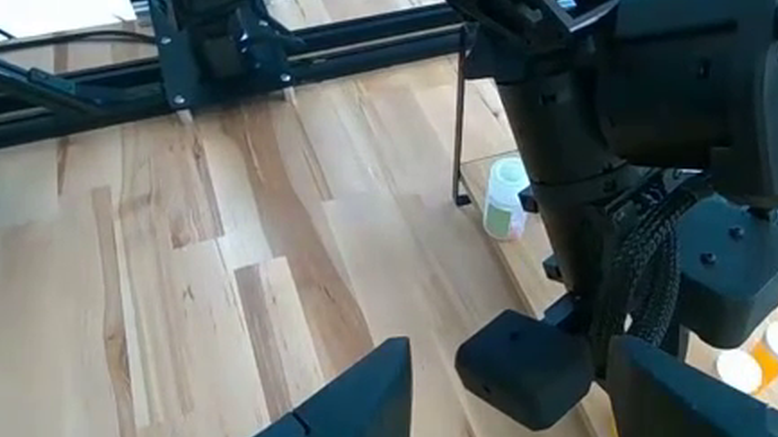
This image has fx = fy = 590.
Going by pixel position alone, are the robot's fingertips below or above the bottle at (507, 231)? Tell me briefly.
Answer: In the photo, the robot's fingertips are below the bottle at (507, 231).
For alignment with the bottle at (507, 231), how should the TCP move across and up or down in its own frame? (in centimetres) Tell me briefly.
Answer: Go 2 centimetres to the right and 8 centimetres down.
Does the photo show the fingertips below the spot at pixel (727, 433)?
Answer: No.
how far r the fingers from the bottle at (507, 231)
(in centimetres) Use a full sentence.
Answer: The distance separating the bottle at (507, 231) from the fingertips is 35 centimetres.
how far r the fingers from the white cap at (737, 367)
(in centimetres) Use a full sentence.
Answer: The distance separating the white cap at (737, 367) from the fingertips is 28 centimetres.
